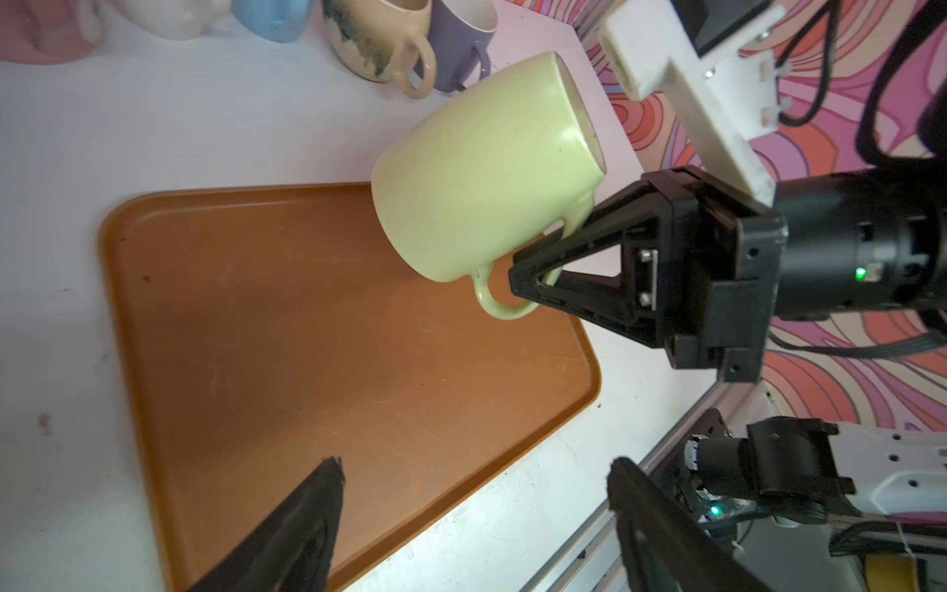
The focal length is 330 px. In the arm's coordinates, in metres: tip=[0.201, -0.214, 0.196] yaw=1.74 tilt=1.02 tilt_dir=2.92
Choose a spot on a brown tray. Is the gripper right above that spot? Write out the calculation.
Brown tray: pixel (297, 352)
Going straight down, the gripper lands at: (342, 466)
Error right in the picture ≈ -0.043 m
Error up in the picture ≈ 0.071 m
Picture right, in the arm's axes = (cos(yaw), sin(yaw)) = (cos(1.74), sin(1.74)) = (-0.168, 0.986)
Picture up, in the arm's axes = (-sin(yaw), cos(yaw)) = (-0.986, -0.168)
Move = error right · picture right + error up · picture up = -0.043 · (-0.168, 0.986) + 0.071 · (-0.986, -0.168) = (-0.063, -0.054) m
Goal = tip + move = (0.201, -0.214) + (-0.063, -0.054) = (0.138, -0.268) m
Length of the move = √((-0.063)² + (-0.054)²) = 0.083 m
Lined up (within 0.02 m)? 0.083 ≥ 0.02, so no
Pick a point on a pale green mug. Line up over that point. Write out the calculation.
Pale green mug: pixel (497, 167)
Going straight down, the gripper lands at: (342, 466)
Error right in the picture ≈ 0.013 m
Error up in the picture ≈ 0.117 m
Picture right, in the arm's axes = (cos(yaw), sin(yaw)) = (cos(1.74), sin(1.74)) = (-0.168, 0.986)
Picture up, in the arm's axes = (-sin(yaw), cos(yaw)) = (-0.986, -0.168)
Move = error right · picture right + error up · picture up = 0.013 · (-0.168, 0.986) + 0.117 · (-0.986, -0.168) = (-0.118, -0.007) m
Goal = tip + move = (0.201, -0.214) + (-0.118, -0.007) = (0.083, -0.221) m
Length of the move = √((-0.118)² + (-0.007)²) = 0.118 m
Lined up before moving (within 0.02 m)? 0.118 ≥ 0.02, so no
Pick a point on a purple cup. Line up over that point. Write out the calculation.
Purple cup: pixel (461, 48)
Going straight down, the gripper lands at: (342, 466)
Error right in the picture ≈ 0.052 m
Error up in the picture ≈ 0.391 m
Picture right, in the arm's axes = (cos(yaw), sin(yaw)) = (cos(1.74), sin(1.74)) = (-0.168, 0.986)
Picture up, in the arm's axes = (-sin(yaw), cos(yaw)) = (-0.986, -0.168)
Move = error right · picture right + error up · picture up = 0.052 · (-0.168, 0.986) + 0.391 · (-0.986, -0.168) = (-0.394, -0.014) m
Goal = tip + move = (0.201, -0.214) + (-0.394, -0.014) = (-0.193, -0.228) m
Length of the move = √((-0.394)² + (-0.014)²) = 0.394 m
Lined up before moving (within 0.02 m)? 0.394 ≥ 0.02, so no
